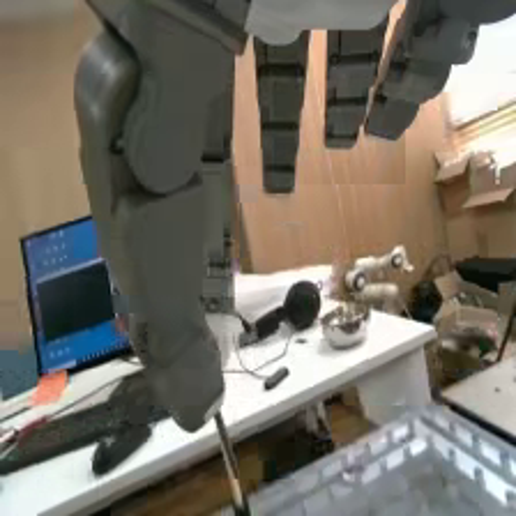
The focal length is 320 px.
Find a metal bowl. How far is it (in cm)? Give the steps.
Pixel: (344, 325)
Opposite edges: (325, 337), (369, 315)
Span in the image = √((369 − 325)² + (337 − 315)²) = 49 px
Actual span ≈ 10.6 cm
Distance from the camera = focal length × actual span / span in the image = 320 × 10.6 / 49 = 69.2 cm
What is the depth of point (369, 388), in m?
0.661
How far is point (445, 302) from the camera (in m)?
2.390
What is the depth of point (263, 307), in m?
1.030
